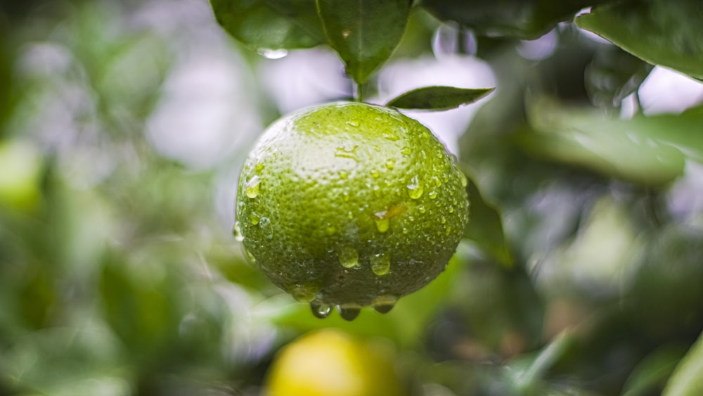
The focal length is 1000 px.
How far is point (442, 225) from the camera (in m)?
0.25
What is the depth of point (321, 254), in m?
0.24
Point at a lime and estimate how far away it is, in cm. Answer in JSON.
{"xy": [351, 205], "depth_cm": 24.1}
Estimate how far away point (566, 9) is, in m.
0.27
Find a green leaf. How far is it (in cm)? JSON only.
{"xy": [438, 97], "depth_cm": 25.1}
